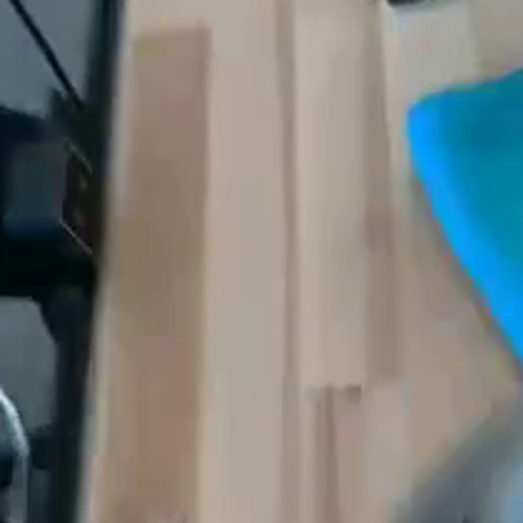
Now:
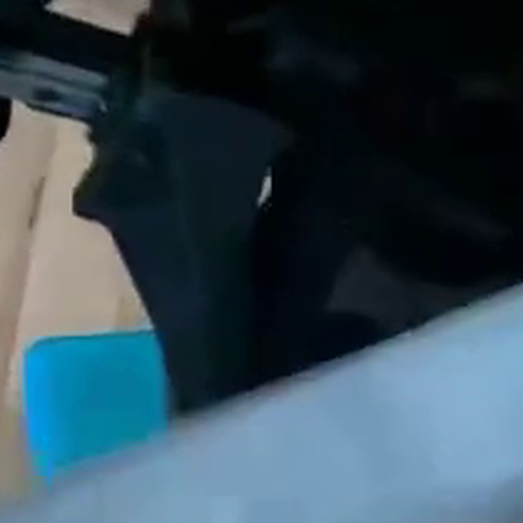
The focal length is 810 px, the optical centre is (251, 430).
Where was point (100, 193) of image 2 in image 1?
out of view
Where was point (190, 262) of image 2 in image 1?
out of view
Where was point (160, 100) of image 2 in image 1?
out of view
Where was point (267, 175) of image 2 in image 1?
out of view
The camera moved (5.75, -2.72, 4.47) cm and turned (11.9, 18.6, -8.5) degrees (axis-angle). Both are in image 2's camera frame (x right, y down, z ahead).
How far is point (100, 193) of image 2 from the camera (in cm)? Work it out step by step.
In image 1: out of view, so can't triangulate
Estimated depth ≈ 19.6 cm
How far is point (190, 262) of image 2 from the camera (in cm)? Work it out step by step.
In image 1: out of view, so can't triangulate
Estimated depth ≈ 17.4 cm
